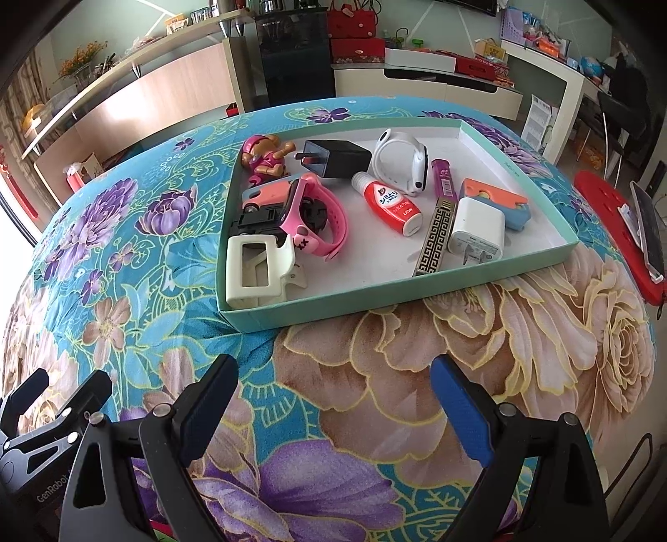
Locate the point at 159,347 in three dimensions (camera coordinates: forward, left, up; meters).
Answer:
(0.155, 0.129, -0.045)

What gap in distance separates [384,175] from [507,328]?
0.159m

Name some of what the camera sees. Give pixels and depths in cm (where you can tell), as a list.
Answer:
- black plug (337,158): 19.8 cm
- cream hair clip (254,271): 15.8 cm
- white band (402,160)
- pink watch (316,217): 17.8 cm
- shallow teal box (417,287): 14.7 cm
- red stool (613,233)

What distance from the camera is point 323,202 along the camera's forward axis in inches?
7.36

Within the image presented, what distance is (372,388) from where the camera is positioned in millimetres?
135

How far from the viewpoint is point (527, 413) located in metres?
0.110

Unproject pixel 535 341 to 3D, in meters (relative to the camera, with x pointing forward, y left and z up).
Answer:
(0.134, -0.142, -0.038)

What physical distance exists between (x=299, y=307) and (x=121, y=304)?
18.4 cm

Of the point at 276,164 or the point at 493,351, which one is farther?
the point at 276,164

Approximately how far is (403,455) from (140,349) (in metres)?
0.197

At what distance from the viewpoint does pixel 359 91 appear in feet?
3.414

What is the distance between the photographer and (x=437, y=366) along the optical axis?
103 millimetres

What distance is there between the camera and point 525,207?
0.176 meters

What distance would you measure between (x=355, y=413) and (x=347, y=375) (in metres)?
0.023

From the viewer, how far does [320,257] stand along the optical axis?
187mm

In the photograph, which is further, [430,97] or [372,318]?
[430,97]

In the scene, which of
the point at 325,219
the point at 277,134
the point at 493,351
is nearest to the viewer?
the point at 493,351

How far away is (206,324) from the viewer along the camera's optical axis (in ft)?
0.540
